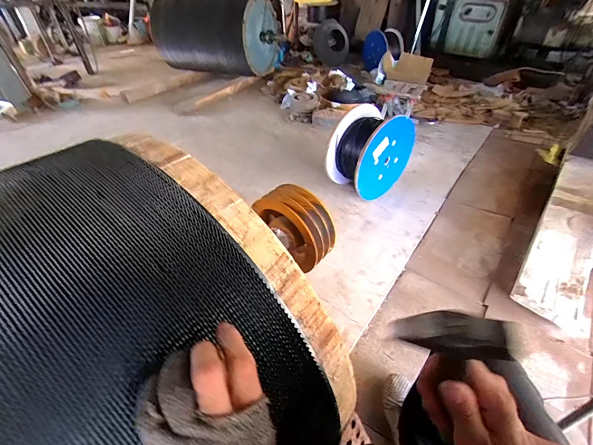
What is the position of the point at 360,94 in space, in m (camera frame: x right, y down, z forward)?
(0.496, -0.993, 2.378)

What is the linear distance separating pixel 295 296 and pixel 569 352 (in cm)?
108.7

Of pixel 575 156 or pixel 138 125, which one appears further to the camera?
pixel 138 125

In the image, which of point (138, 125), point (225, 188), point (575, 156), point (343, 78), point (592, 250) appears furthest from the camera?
point (343, 78)

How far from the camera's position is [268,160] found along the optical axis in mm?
1860

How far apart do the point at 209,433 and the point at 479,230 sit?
1489 mm

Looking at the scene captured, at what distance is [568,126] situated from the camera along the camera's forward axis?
2.17 metres

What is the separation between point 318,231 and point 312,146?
4.828ft

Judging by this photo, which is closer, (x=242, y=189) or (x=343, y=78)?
(x=242, y=189)

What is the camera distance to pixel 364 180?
1.44 meters

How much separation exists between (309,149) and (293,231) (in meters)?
1.42

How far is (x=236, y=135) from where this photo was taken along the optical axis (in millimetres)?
1920

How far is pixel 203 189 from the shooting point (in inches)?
14.14

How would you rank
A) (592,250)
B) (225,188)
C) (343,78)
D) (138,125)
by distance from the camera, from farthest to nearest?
(343,78), (138,125), (592,250), (225,188)

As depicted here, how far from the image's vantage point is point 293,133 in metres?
2.18

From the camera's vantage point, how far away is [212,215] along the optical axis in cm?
34.2

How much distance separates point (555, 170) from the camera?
1777 mm

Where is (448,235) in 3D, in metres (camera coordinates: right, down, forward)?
(0.684, 0.058, 1.381)

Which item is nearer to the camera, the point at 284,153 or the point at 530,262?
the point at 530,262

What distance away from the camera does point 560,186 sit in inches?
58.51

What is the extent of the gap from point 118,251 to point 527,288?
4.006 ft

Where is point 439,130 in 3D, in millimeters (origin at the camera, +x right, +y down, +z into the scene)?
(1033, -666, 2226)

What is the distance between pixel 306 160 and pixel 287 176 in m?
0.26
